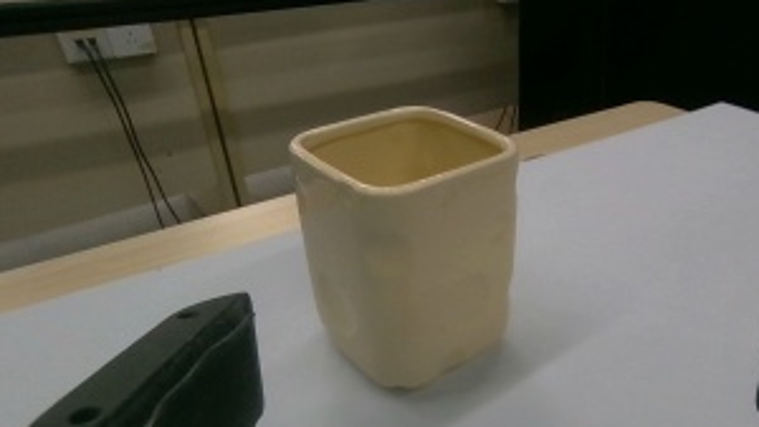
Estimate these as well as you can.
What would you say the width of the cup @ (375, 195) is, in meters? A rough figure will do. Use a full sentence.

The estimated width of the cup @ (375, 195) is 0.09 metres.

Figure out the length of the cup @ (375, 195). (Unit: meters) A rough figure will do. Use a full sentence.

At full length, the cup @ (375, 195) measures close to 0.13 metres.

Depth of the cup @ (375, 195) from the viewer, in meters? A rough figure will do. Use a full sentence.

Relative to the camera, the cup @ (375, 195) sits at a depth of 0.20 metres.

